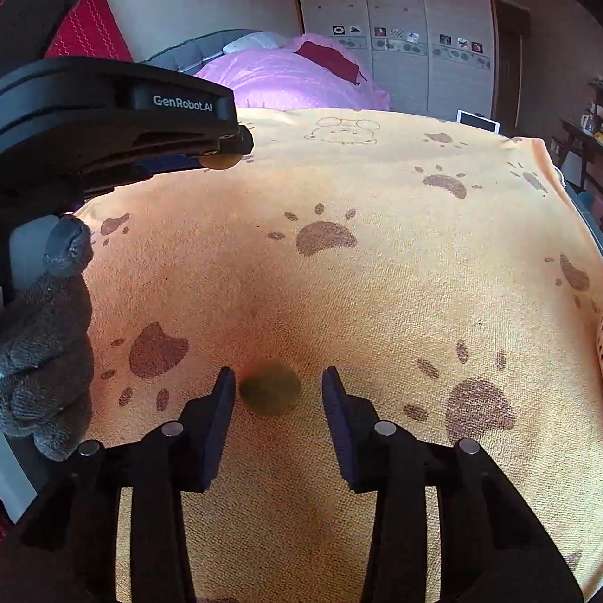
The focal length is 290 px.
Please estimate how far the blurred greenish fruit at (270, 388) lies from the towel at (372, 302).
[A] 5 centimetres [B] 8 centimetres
B
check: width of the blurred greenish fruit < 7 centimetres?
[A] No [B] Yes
B
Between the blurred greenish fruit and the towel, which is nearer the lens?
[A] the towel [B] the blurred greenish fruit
B
